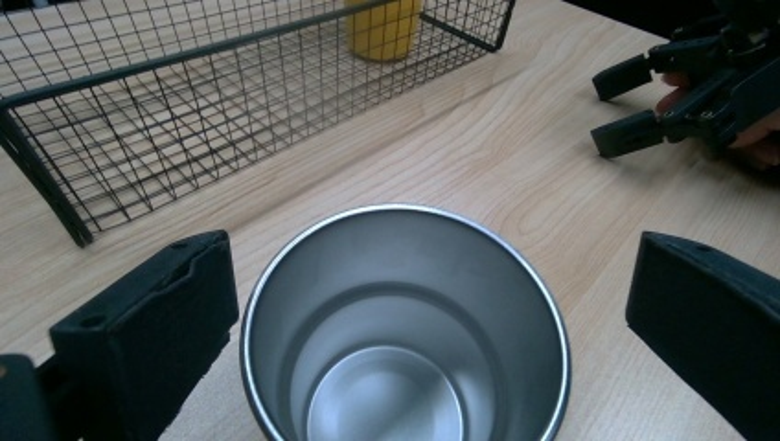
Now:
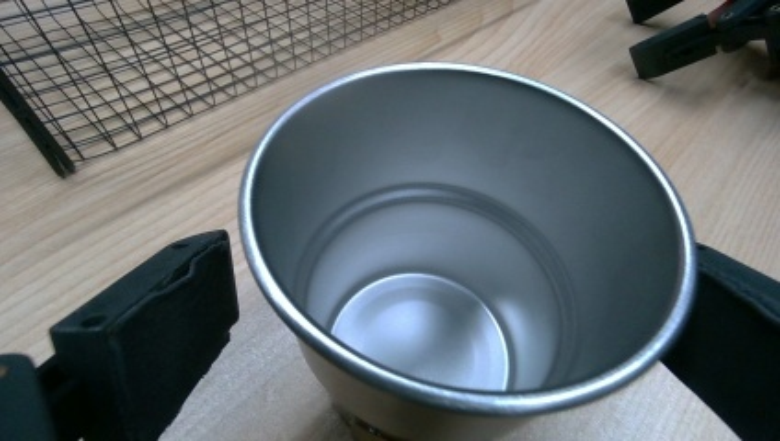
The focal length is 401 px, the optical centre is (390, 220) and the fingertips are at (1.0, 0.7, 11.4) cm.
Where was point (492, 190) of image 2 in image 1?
[445, 291]
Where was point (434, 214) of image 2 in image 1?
[402, 303]
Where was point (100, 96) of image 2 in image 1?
[116, 166]
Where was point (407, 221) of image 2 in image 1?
[379, 308]
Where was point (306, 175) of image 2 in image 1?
[292, 290]
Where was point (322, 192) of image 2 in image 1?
[306, 297]
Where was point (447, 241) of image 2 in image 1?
[413, 323]
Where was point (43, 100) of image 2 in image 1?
[63, 171]
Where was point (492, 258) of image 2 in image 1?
[449, 340]
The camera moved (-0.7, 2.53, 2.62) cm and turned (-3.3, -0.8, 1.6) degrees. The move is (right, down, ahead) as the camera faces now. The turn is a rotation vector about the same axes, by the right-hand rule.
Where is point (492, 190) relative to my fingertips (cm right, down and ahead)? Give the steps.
Match in image 1: (445, 291)
Lens distortion: small
With the camera's turn undone = (445, 291) rotated by (3.3, 0.8, -1.6) degrees = (452, 266)
Parallax in y = 266 - 190 = 76 px
Pixels from centre = 266 - 220 = 46 px
Depth = (focal length * move down - pixels from centre * move ahead) / parallax = (401 * 2.53 - 46 * 2.62) / 76 = (1014.53 - 120.52) / 76 = 894.01 / 76 = 11.8 cm
Right of the camera = (x - centre x) * depth / focal length = (492 - 390) * 11.8 / 401 = 3.0 cm
Down from the camera = (y - centre y) * depth / focal length = (190 - 220) * 11.8 / 401 = -0.9 cm
Offset = (right, down, depth) - fingertips = (3.0, -0.9, 11.8) - (1.0, 0.7, 11.4) = (2.0, -1.6, 0.4) cm
Between the fingers? maybe
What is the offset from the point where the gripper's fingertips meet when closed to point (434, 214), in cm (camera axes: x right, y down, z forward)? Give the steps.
Match in image 1: (402, 303)
Lens distortion: small
With the camera's turn undone = (402, 303) rotated by (3.3, 0.8, -1.6) degrees = (409, 279)
Parallax in y = 279 - 214 = 65 px
Pixels from centre = 279 - 220 = 59 px
Depth = (focal length * move down - pixels from centre * move ahead) / parallax = (401 * 2.53 - 59 * 2.62) / 65 = (1014.53 - 154.58) / 65 = 859.95 / 65 = 13.2 cm
Right of the camera = (x - centre x) * depth / focal length = (434 - 390) * 13.2 / 401 = 1.4 cm
Down from the camera = (y - centre y) * depth / focal length = (214 - 220) * 13.2 / 401 = -0.2 cm
Offset = (right, down, depth) - fingertips = (1.4, -0.2, 13.2) - (1.0, 0.7, 11.4) = (0.4, -0.9, 1.8) cm
Between the fingers? no
